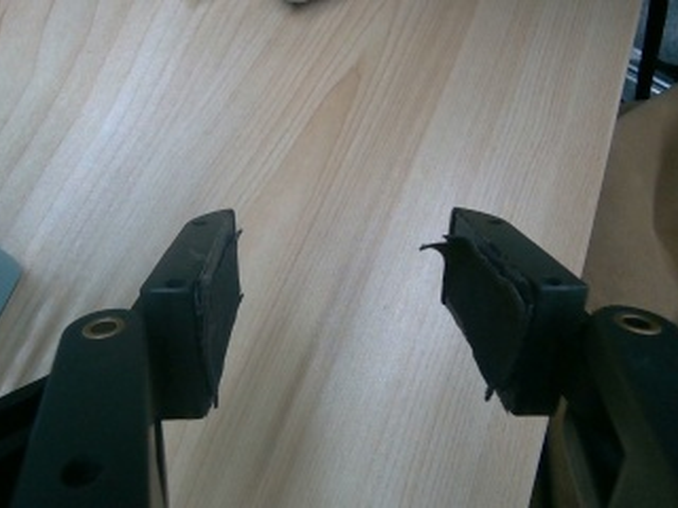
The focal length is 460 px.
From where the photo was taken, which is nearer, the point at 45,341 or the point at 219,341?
the point at 219,341

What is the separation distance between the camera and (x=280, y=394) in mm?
157

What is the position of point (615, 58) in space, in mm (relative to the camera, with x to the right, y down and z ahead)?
(138, -98, 237)

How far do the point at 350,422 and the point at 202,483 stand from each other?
0.172ft

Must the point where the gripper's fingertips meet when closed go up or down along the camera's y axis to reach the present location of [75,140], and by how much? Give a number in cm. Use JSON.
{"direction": "up", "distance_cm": 4.4}

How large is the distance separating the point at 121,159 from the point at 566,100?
0.655 ft

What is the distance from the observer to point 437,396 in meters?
0.17

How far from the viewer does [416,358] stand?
0.562 ft

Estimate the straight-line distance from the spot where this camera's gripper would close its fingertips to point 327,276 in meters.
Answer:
0.06

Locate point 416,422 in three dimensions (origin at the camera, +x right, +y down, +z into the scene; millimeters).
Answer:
(27, 60, 165)

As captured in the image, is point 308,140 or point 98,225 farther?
point 308,140

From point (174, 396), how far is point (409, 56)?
0.18 m

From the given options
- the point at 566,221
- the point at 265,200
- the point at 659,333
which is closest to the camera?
the point at 659,333

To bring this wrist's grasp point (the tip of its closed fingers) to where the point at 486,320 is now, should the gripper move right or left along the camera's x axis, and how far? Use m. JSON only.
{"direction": "right", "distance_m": 0.025}

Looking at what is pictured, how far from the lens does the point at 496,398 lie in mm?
173

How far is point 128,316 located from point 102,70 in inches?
5.66

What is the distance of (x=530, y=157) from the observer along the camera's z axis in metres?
0.21

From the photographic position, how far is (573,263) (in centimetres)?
19.7

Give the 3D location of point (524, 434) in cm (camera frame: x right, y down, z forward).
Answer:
(6.8, 6.7, 17.2)

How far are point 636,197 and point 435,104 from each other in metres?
0.11

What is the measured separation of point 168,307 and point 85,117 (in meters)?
0.13

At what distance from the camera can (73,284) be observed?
152 mm

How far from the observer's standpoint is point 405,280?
17.9cm

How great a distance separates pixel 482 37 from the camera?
0.729 feet

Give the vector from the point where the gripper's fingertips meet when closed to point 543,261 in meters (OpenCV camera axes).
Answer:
(0.033, -0.001, -0.027)

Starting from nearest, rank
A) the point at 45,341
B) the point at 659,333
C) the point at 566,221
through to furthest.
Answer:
the point at 659,333, the point at 45,341, the point at 566,221

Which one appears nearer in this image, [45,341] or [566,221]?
[45,341]
